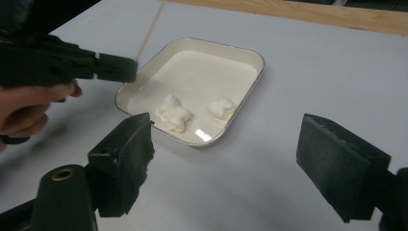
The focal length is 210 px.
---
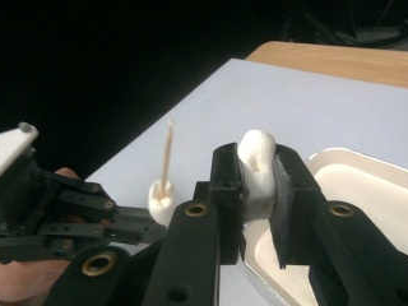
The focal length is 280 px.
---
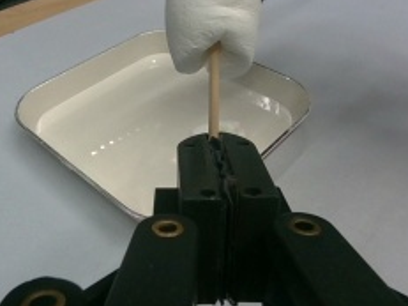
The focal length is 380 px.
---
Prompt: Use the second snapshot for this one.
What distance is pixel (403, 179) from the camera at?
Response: Measured from the camera, pixel (403, 179) is 22.4cm away.

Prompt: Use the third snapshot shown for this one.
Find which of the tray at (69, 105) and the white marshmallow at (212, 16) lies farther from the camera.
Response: Checking the tray at (69, 105) against the white marshmallow at (212, 16), the farther from the camera turns out to be the tray.

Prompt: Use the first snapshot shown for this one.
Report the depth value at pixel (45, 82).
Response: The range from the camera to pixel (45, 82) is 17.2cm.

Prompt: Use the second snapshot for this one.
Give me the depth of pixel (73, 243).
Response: Relative to the camera, pixel (73, 243) sits at a depth of 20.9cm.

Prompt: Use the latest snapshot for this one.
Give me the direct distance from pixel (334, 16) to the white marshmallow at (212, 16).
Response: Between pixel (334, 16) and the white marshmallow at (212, 16), the distance is 23.9cm.

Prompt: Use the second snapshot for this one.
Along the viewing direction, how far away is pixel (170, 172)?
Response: The camera is separated from pixel (170, 172) by 41.1cm.

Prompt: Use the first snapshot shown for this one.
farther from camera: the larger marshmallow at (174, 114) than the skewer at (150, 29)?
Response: no

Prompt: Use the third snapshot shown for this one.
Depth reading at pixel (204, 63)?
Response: The camera is separated from pixel (204, 63) by 19.7cm.

